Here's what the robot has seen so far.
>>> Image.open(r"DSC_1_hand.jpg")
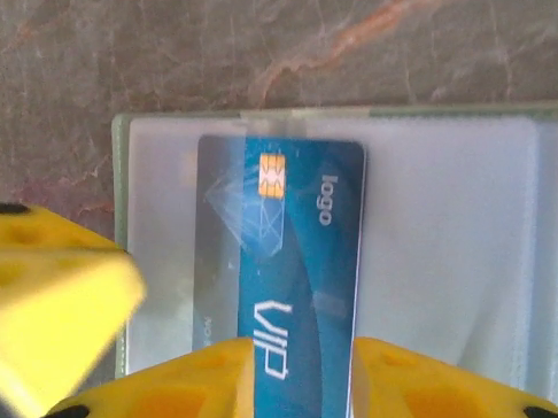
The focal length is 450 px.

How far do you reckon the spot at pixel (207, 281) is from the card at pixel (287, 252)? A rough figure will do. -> 4 centimeters
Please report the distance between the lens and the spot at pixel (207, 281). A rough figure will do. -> 14 centimeters
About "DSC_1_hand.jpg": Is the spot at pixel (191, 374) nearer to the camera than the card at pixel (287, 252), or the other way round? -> The spot at pixel (191, 374)
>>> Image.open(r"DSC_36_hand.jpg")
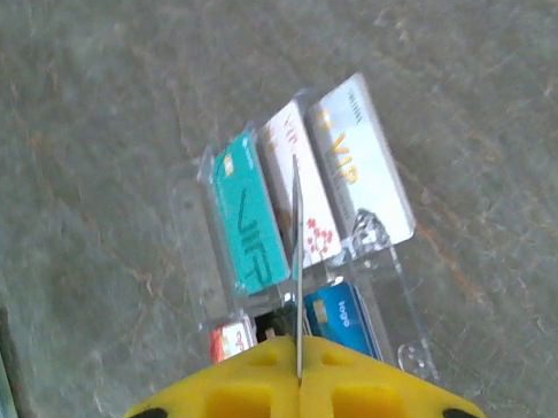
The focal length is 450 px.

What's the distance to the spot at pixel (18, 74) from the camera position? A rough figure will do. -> 32 centimeters
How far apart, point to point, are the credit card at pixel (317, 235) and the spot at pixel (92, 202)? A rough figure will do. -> 16 centimeters
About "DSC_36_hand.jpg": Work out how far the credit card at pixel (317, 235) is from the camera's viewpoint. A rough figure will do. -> 23 centimeters
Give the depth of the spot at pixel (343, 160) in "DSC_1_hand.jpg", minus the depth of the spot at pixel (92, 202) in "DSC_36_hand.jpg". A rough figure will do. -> -20 centimeters
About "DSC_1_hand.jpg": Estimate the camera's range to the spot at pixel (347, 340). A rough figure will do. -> 11 centimeters
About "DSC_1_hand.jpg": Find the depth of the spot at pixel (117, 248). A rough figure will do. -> 12 centimeters
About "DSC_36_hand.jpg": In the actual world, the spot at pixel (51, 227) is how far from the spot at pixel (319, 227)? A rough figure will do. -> 18 centimeters
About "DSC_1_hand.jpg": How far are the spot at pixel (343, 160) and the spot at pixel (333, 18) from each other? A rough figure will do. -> 4 centimeters
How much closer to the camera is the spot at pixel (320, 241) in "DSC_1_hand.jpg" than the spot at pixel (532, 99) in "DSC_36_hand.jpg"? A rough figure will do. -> 26 centimeters
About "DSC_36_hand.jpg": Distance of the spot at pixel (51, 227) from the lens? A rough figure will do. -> 30 centimeters
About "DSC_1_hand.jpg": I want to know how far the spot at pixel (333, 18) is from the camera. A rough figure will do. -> 12 centimeters
